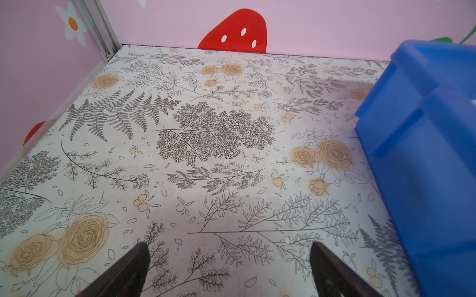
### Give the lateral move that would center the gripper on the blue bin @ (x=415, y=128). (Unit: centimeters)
16.1 right

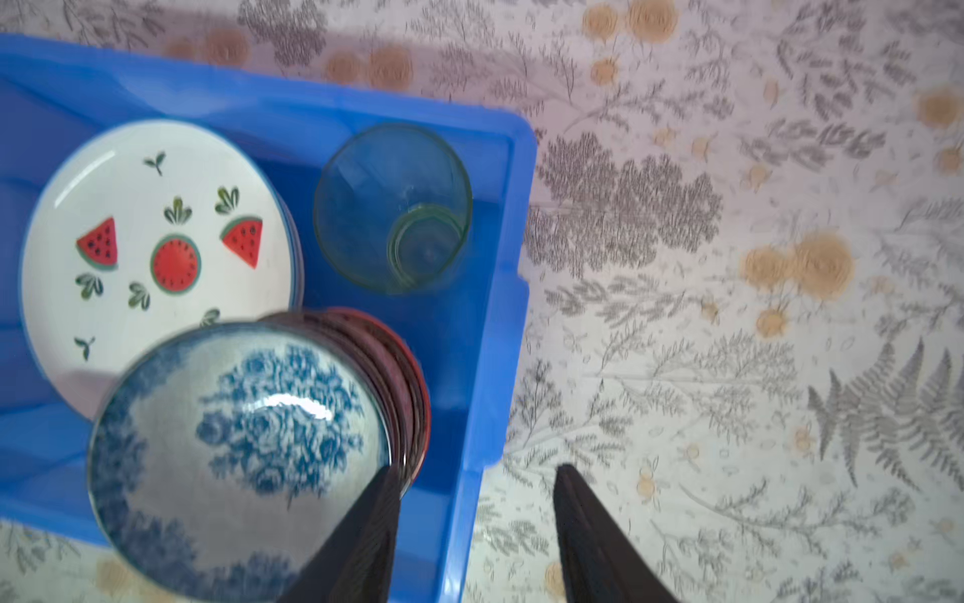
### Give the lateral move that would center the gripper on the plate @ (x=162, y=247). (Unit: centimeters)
22.5 left

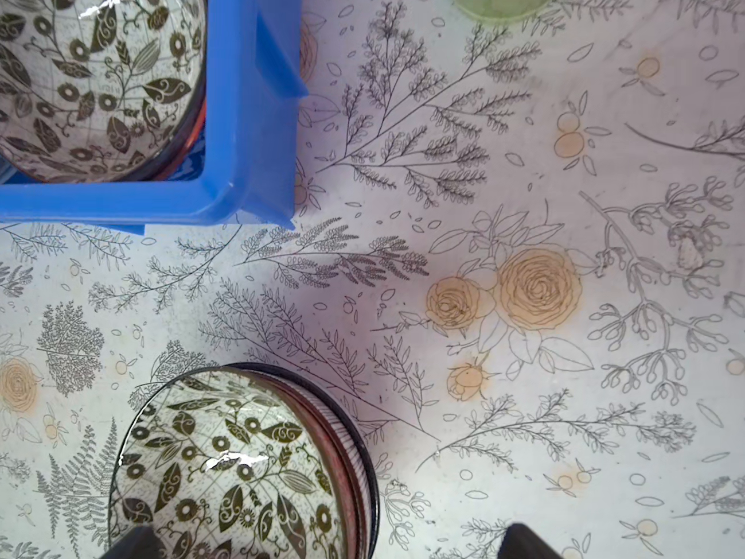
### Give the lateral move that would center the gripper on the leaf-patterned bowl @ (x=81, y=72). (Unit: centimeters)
12.8 left

